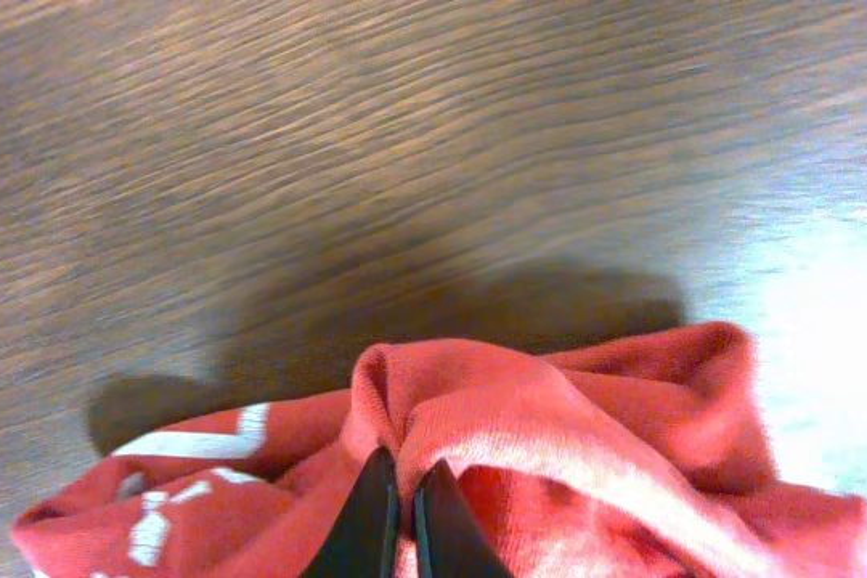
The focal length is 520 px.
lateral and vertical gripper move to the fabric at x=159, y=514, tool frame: 6.6 centimeters left; 4.1 centimeters down
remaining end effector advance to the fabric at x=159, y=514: 2.6 centimeters
